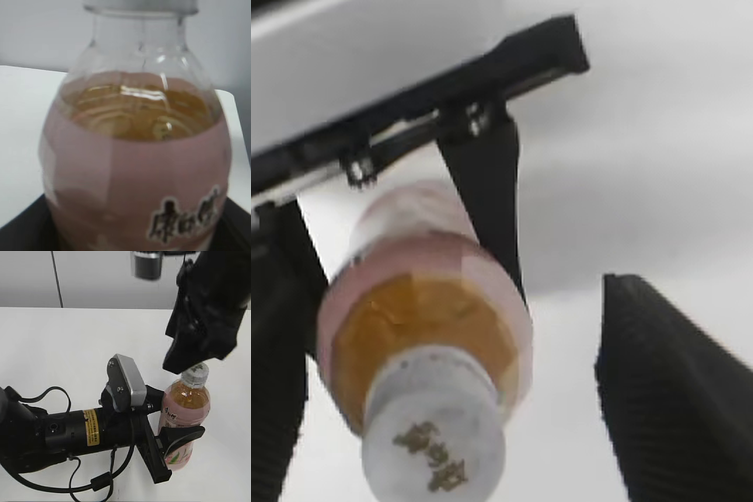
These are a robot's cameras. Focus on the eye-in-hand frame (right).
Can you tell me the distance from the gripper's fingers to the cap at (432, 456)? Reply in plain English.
Measured at the fingertips, my distance to the cap at (432, 456) is 3.5 centimeters.

